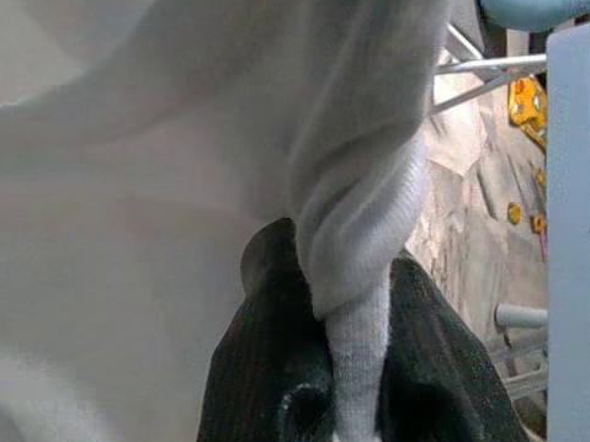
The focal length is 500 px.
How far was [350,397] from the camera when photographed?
2.44 inches

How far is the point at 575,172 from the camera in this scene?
450 millimetres

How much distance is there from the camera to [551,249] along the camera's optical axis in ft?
1.45

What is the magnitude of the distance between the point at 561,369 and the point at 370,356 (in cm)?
41.9

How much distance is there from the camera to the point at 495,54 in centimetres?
103.4

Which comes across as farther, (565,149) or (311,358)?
(565,149)

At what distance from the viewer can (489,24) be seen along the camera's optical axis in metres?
1.02

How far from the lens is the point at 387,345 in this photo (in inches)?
2.47

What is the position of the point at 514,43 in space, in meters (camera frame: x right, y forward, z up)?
(0.477, 1.086, 0.386)

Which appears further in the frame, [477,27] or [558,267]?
[477,27]

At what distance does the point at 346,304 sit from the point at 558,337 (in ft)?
1.39

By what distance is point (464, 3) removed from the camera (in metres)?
0.96

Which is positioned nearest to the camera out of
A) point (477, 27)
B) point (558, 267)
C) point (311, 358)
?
point (311, 358)

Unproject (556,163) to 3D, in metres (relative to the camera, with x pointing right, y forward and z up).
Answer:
(0.242, 0.464, 0.054)

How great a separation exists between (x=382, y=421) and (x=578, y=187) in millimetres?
453

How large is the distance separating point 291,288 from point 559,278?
1.411 ft

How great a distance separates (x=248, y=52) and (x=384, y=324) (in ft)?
0.16

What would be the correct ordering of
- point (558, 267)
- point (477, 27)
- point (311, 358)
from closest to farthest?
1. point (311, 358)
2. point (558, 267)
3. point (477, 27)

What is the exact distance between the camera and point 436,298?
0.07 metres

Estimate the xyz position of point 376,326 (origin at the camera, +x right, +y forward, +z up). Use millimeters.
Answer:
(10, 62, -13)

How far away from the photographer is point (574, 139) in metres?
0.46

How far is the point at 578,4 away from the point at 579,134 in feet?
2.10
